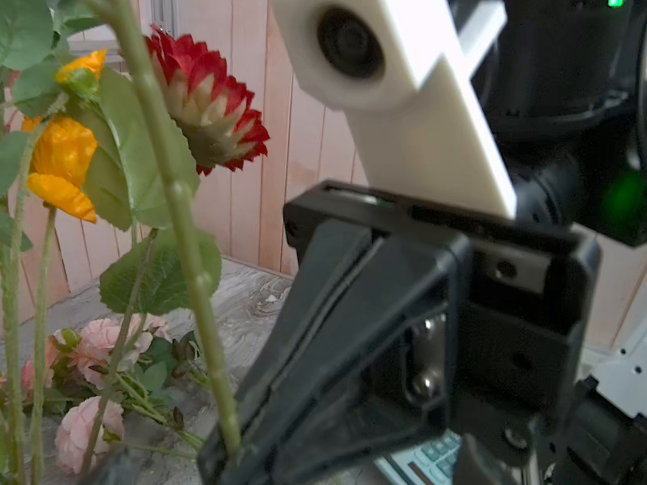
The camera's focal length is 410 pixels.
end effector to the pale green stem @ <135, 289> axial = 12.9cm.
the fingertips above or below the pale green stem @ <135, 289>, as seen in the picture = Below.
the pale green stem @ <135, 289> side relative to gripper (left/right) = Left.
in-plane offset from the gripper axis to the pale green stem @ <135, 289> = Left: 8.9cm / down: 4.7cm.
